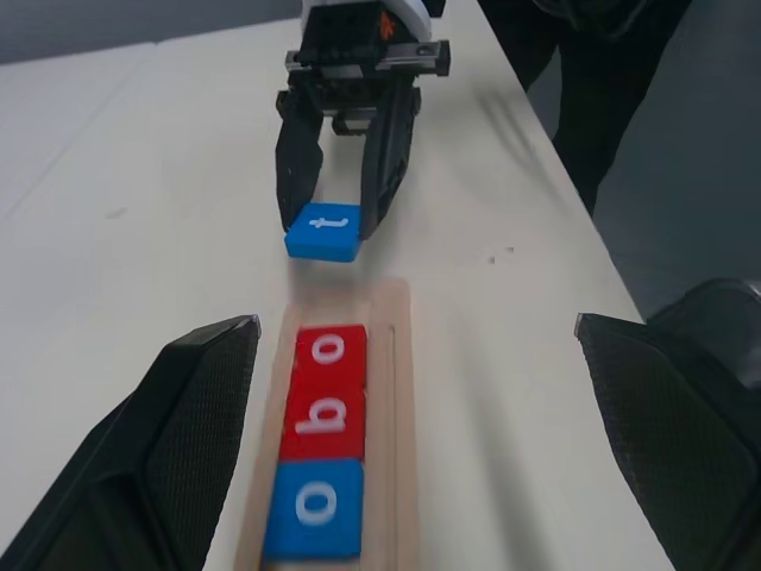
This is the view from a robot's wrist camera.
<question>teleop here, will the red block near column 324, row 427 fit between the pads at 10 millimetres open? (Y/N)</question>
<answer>N</answer>
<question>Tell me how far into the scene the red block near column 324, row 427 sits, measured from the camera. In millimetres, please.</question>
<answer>That's 177 millimetres.</answer>
